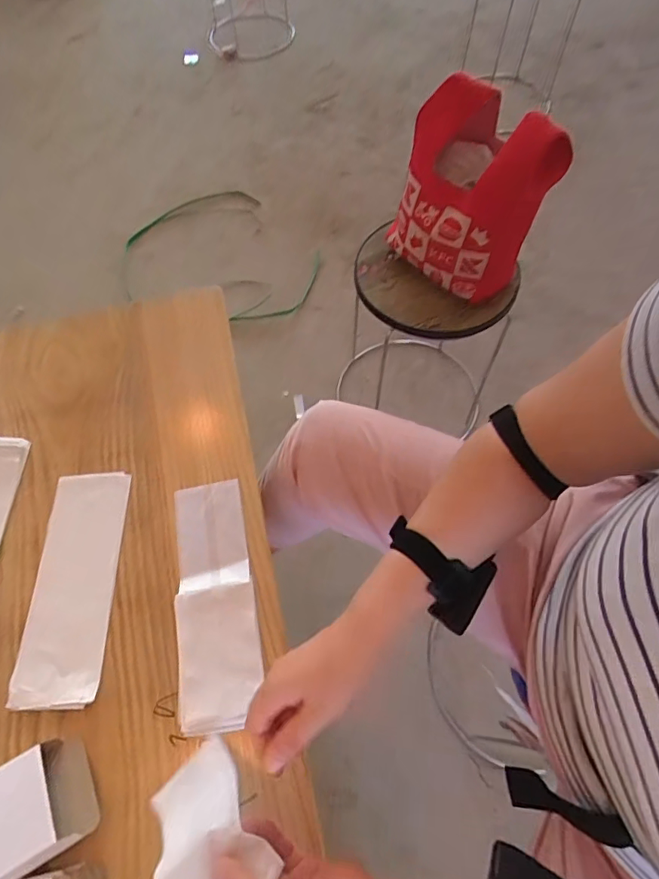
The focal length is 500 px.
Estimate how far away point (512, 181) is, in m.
0.663
